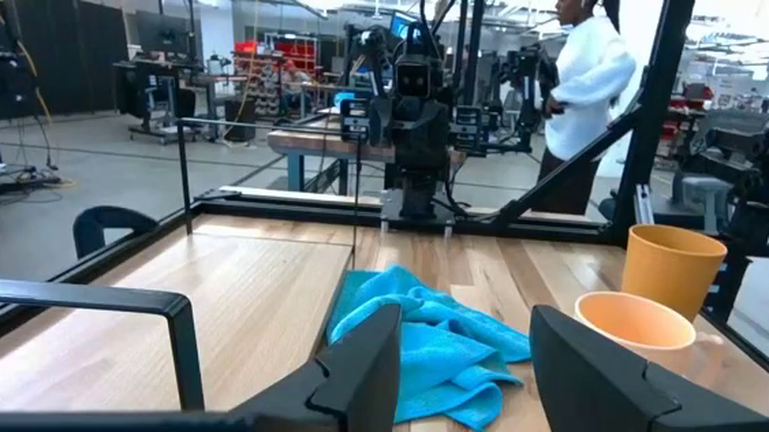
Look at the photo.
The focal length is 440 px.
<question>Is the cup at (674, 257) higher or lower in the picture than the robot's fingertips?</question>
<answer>higher</answer>
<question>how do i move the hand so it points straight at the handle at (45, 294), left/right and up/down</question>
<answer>left by 12.0 cm / up by 0.1 cm</answer>
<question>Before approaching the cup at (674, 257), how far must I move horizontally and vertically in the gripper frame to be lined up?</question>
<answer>right by 20.6 cm / down by 8.6 cm</answer>
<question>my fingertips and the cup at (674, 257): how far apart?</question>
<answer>35.4 cm</answer>
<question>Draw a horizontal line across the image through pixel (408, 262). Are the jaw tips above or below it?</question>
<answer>below</answer>
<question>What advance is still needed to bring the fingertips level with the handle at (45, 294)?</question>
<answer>1.5 cm</answer>
